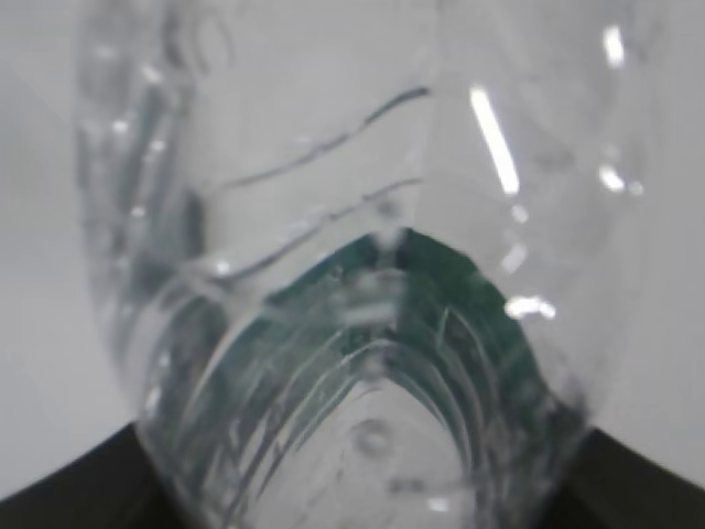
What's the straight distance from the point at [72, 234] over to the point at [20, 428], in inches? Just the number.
5.2
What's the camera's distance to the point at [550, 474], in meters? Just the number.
0.075
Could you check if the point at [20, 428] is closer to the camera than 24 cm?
nope
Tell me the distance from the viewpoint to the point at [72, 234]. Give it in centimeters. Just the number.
30.6
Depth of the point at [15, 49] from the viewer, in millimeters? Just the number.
238
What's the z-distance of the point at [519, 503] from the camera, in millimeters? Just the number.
85
